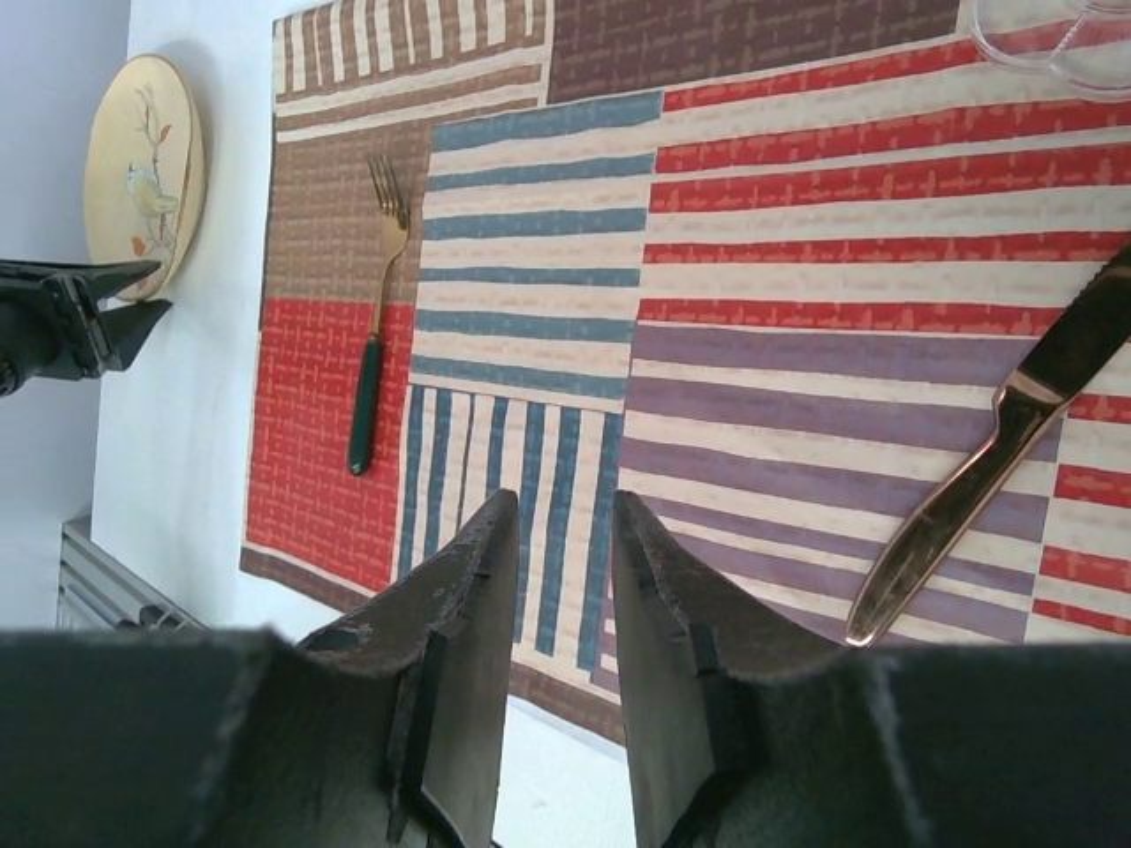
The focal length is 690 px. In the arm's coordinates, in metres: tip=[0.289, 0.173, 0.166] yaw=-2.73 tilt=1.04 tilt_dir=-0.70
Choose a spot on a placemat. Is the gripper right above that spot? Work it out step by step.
Placemat: pixel (732, 264)
Where the gripper would land: (798, 461)
Offset right in the picture ~ -0.028 m
Offset up in the picture ~ 0.082 m
Picture right, in the arm's axes = (cos(yaw), sin(yaw)) = (cos(-2.73), sin(-2.73)) = (-0.916, -0.400)
Picture up, in the arm's axes = (-sin(yaw), cos(yaw)) = (0.400, -0.916)
Move = offset right * picture right + offset up * picture up = -0.028 * (-0.916, -0.400) + 0.082 * (0.400, -0.916) = (0.058, -0.064) m
Goal = tip + move = (0.289, 0.173) + (0.058, -0.064) = (0.347, 0.109) m
Length of the move = sqrt(0.058**2 + (-0.064)**2) = 0.086 m
Lined up (within 0.02 m)? 0.086 >= 0.02, so no
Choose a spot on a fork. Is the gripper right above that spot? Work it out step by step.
Fork: pixel (391, 198)
Where the gripper would land: (798, 461)
Offset right in the picture ~ -0.244 m
Offset up in the picture ~ 0.148 m
Picture right, in the arm's axes = (cos(yaw), sin(yaw)) = (cos(-2.73), sin(-2.73)) = (-0.916, -0.400)
Picture up, in the arm's axes = (-sin(yaw), cos(yaw)) = (0.400, -0.916)
Move = offset right * picture right + offset up * picture up = -0.244 * (-0.916, -0.400) + 0.148 * (0.400, -0.916) = (0.283, -0.038) m
Goal = tip + move = (0.289, 0.173) + (0.283, -0.038) = (0.572, 0.135) m
Length of the move = sqrt(0.283**2 + (-0.038)**2) = 0.286 m
Lined up (within 0.02 m)? 0.286 >= 0.02, so no
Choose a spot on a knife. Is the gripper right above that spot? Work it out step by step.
Knife: pixel (1089, 331)
Where the gripper would land: (798, 461)
Offset right in the picture ~ 0.093 m
Offset up in the picture ~ 0.046 m
Picture right, in the arm's axes = (cos(yaw), sin(yaw)) = (cos(-2.73), sin(-2.73)) = (-0.916, -0.400)
Picture up, in the arm's axes = (-sin(yaw), cos(yaw)) = (0.400, -0.916)
Move = offset right * picture right + offset up * picture up = 0.093 * (-0.916, -0.400) + 0.046 * (0.400, -0.916) = (-0.067, -0.079) m
Goal = tip + move = (0.289, 0.173) + (-0.067, -0.079) = (0.222, 0.094) m
Length of the move = sqrt((-0.067)**2 + (-0.079)**2) = 0.104 m
Lined up (within 0.02 m)? 0.104 >= 0.02, so no
